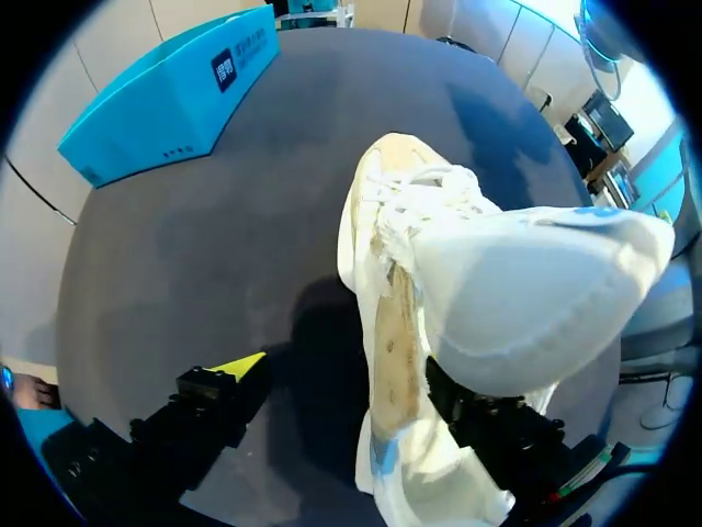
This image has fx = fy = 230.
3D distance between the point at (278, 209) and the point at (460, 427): 20.1 cm.
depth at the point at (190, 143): 19.2 cm.
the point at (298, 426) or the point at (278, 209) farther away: The point at (278, 209).
